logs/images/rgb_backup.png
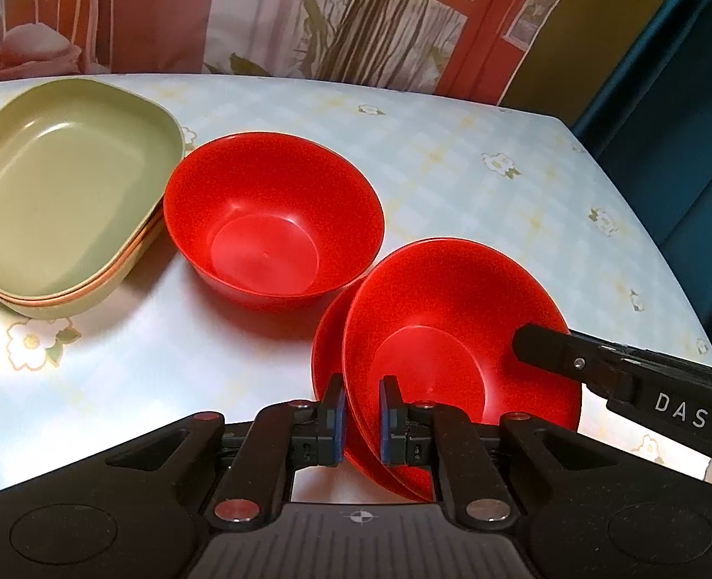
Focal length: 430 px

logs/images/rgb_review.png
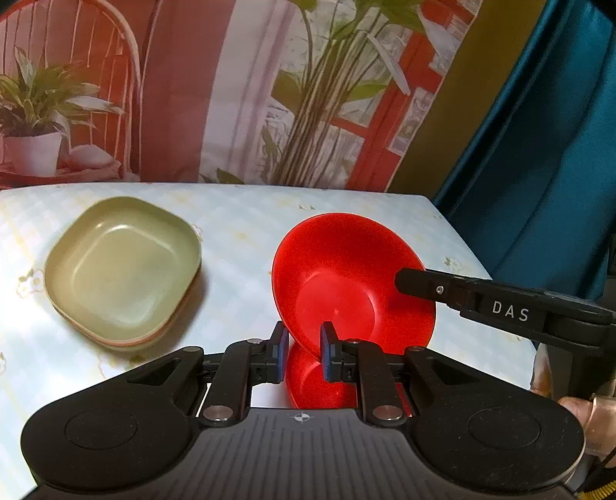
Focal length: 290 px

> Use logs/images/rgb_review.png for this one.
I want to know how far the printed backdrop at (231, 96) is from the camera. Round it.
37 cm
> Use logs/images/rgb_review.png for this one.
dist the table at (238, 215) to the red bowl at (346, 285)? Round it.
21 cm
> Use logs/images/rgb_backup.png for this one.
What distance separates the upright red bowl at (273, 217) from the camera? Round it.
25 cm
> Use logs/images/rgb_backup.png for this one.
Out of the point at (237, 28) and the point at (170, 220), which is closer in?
the point at (170, 220)
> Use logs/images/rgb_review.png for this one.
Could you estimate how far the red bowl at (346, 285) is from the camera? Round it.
20 cm
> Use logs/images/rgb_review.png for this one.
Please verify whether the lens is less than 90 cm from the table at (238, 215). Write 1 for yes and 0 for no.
1
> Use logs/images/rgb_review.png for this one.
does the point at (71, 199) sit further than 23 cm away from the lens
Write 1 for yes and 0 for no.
1
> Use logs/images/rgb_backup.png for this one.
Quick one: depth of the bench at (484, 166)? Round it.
38 cm
